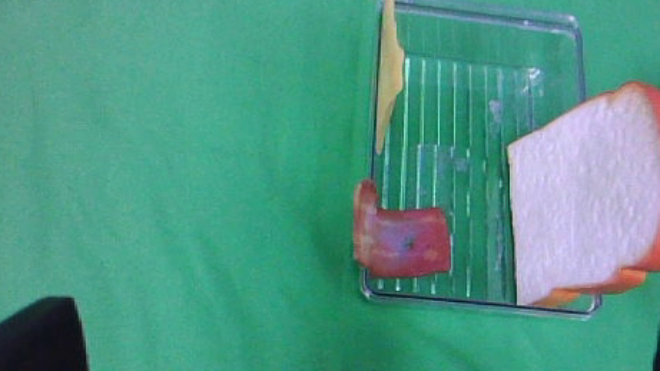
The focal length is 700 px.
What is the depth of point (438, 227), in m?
0.425
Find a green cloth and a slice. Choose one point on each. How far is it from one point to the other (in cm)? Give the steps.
Green cloth: pixel (146, 19), depth: about 46.2 cm
Slice: pixel (604, 176), depth: about 36.4 cm
Offset in the image plane: about 28.4 cm
Depth offset = 46.2 - 36.4 = 9.8 cm
Straight-line distance = sqrt(offset in the image plane^2 + depth offset^2) = sqrt(28.4^2 + 9.8^2) = 30.0 cm
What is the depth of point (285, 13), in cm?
48.0
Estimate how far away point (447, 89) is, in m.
0.478
